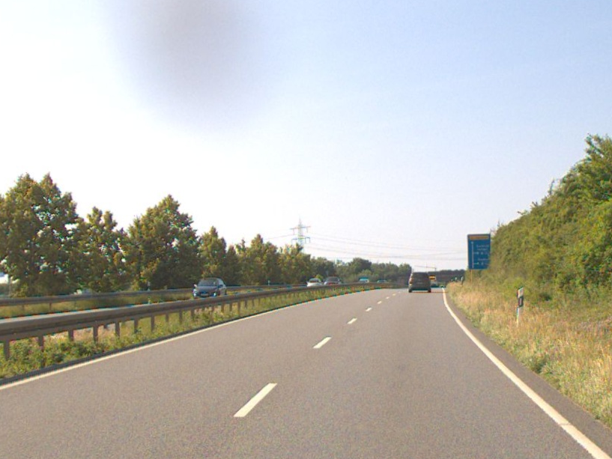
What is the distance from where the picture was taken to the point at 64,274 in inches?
2738

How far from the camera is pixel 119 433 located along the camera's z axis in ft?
39.2

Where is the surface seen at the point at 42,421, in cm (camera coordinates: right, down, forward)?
(-277, 193, 1299)

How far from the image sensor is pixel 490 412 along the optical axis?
45.2ft

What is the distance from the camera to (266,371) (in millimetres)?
19461

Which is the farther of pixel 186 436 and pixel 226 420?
pixel 226 420

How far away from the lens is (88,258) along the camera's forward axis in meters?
70.7

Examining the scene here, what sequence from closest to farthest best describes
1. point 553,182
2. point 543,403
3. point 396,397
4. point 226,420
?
point 226,420 < point 543,403 < point 396,397 < point 553,182

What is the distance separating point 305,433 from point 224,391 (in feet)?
14.0

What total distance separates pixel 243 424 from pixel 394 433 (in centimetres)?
165

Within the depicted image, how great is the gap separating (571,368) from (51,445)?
8426 millimetres

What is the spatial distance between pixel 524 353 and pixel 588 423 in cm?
946

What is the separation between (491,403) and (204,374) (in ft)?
17.9

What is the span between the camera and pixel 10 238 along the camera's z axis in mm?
69468

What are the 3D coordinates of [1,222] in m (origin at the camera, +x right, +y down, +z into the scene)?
(-16.94, -0.38, 69.63)

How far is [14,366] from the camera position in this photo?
66.8 ft

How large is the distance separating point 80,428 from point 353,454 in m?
3.18

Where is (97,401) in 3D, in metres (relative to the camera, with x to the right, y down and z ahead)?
(-2.52, 2.00, 14.92)

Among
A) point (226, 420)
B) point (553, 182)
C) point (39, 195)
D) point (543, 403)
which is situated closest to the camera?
point (226, 420)

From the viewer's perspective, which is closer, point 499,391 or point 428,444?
point 428,444

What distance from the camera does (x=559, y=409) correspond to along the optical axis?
13874 millimetres

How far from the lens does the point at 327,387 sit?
16.7 m

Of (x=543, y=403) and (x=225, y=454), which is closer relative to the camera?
(x=225, y=454)
